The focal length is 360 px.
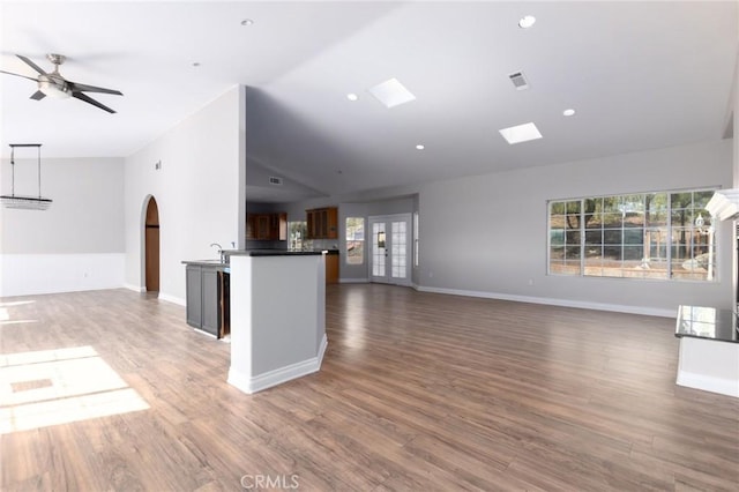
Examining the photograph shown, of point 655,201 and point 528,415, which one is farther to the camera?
point 655,201

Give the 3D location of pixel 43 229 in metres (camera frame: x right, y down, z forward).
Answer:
(-7.36, -0.38, 8.04)

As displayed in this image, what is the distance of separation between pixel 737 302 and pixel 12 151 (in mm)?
12173

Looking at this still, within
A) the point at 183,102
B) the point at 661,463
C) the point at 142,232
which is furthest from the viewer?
the point at 142,232

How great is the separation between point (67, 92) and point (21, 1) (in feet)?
3.45

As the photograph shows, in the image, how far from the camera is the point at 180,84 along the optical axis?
486 cm

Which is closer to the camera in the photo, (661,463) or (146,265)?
(661,463)

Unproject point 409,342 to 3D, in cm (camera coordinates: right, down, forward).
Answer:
(46, 112, 413)

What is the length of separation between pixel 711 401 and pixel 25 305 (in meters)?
9.48

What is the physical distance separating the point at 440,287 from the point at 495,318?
3.10 metres

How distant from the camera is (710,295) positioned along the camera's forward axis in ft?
17.7

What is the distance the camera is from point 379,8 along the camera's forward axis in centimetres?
354

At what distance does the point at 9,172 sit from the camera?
764cm

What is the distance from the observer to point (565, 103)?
486 centimetres

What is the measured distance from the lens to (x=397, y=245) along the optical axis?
1020 cm

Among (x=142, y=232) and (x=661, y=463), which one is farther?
(x=142, y=232)

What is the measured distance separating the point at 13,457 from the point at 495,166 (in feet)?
24.7

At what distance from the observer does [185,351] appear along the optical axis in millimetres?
3734

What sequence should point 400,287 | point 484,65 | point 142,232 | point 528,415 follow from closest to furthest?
point 528,415 < point 484,65 < point 142,232 < point 400,287

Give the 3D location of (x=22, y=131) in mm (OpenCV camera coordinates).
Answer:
(-6021, -1993, 6180)

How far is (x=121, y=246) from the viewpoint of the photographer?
9.01m

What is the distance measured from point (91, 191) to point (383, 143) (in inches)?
283

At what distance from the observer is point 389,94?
542 centimetres
